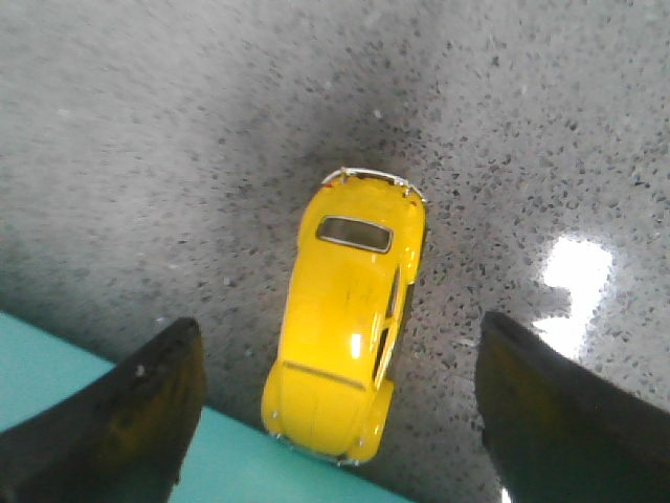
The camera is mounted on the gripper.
For a straight-on approach to the yellow beetle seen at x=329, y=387, shift the end effector 1 millimetre to the left and 36 millimetres down.
To be level with the yellow beetle, the gripper must still advance 43 millimetres.
